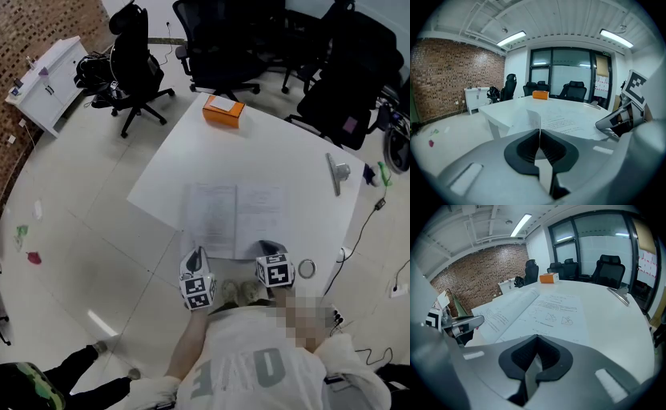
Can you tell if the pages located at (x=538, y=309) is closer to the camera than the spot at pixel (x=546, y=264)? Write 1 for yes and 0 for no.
1
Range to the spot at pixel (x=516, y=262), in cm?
230.9 centimetres from the camera.
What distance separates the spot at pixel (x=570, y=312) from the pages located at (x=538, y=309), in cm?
It's about 9.7 centimetres.
